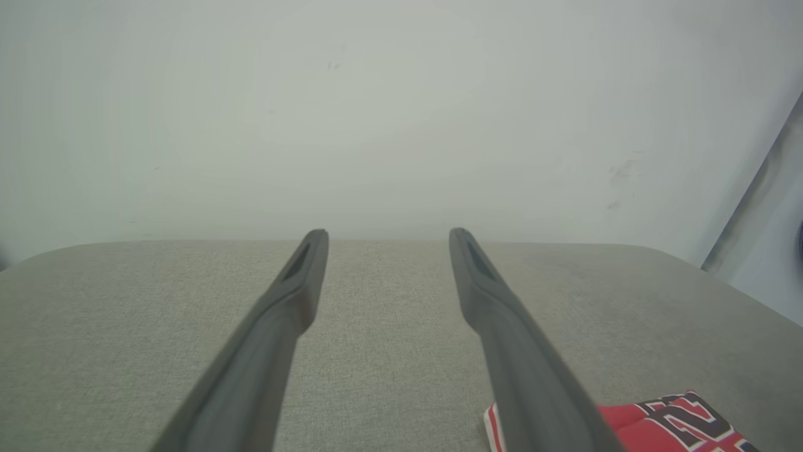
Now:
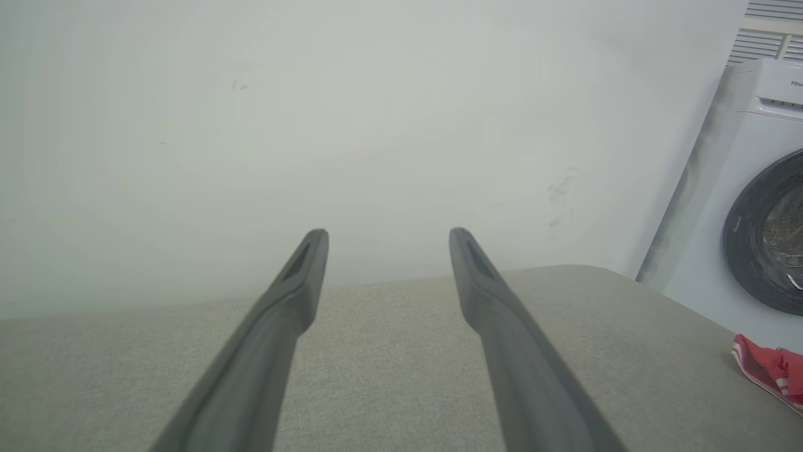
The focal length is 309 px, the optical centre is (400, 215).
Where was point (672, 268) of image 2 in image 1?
[740, 264]
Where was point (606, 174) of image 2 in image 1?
[675, 159]
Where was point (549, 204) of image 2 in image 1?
[609, 186]
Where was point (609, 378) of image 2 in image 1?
[645, 328]
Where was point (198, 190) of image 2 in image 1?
[296, 152]
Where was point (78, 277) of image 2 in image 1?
[201, 217]
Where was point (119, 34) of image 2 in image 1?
[245, 20]
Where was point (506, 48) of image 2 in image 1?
[577, 28]
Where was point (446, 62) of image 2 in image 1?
[517, 42]
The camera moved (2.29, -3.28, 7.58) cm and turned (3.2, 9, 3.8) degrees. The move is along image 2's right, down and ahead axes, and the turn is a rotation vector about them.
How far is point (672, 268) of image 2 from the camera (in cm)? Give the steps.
Same point in image 1: (740, 264)
Lens distortion: too large to triangulate
Depth ≈ 100.1 cm
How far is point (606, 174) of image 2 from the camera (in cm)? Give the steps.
Same point in image 1: (675, 159)
Lens distortion: too large to triangulate
Depth ≈ 82.6 cm
